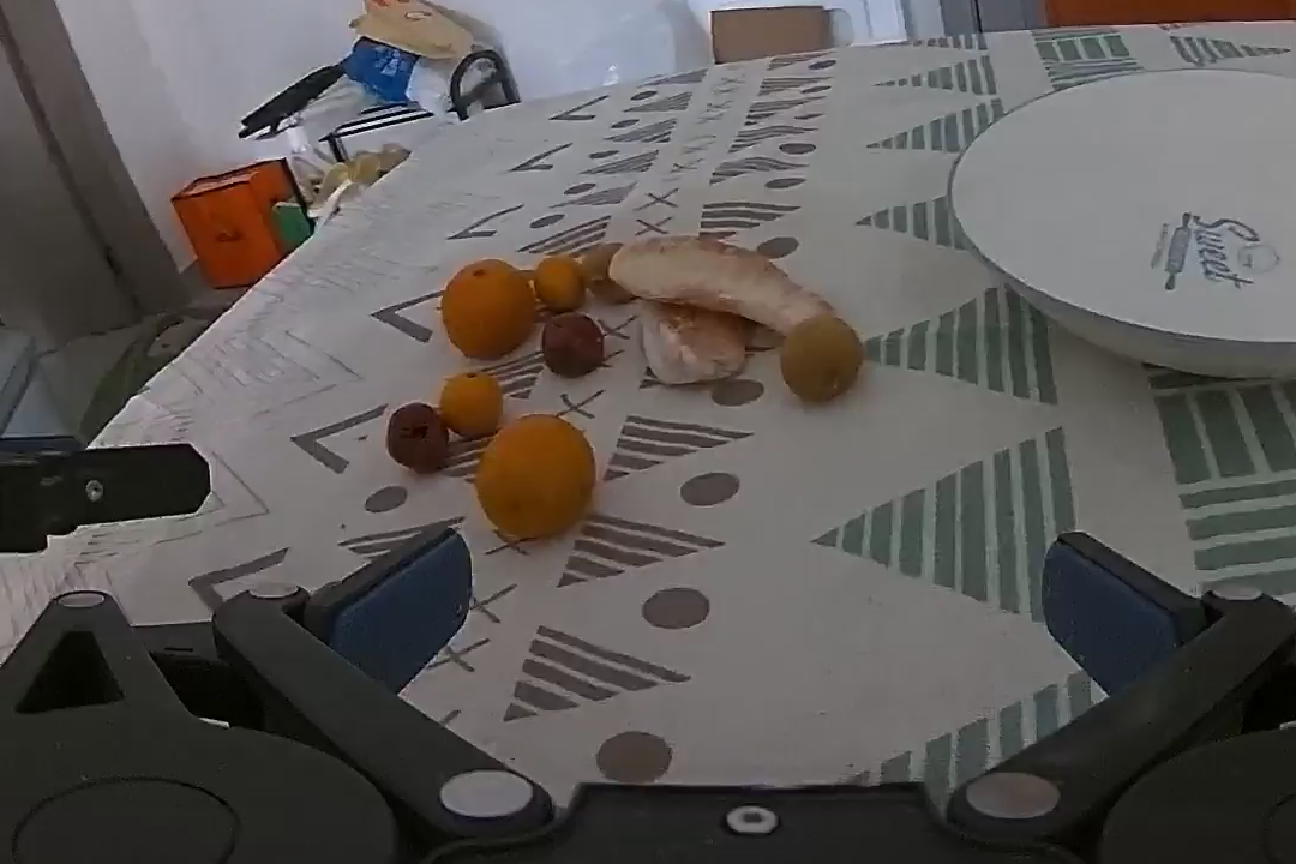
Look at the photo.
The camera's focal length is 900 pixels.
Perspective aside, which is smaller, the small orange fruit at (535, 469) or the brownish-green round fruit at (822, 355)?
A) the small orange fruit B) the brownish-green round fruit
-> B
On the screen, which way vertically is the white plate at (1195, 220) from the small orange fruit at (535, 469)? Up or down?
A) up B) down
-> A
Going by the photo, to move the brownish-green round fruit at (822, 355) to where the small orange fruit at (535, 469) is, would you go right or left?
A) right B) left
-> B
Quick one: in the image, is the brownish-green round fruit at (822, 355) down or up from the white plate at (1195, 220)?
A) up B) down
-> B
The small orange fruit at (535, 469) is the target. Which way does the white plate at (1195, 220) have to move in the image to reach it, right or left?
A) right B) left
-> B
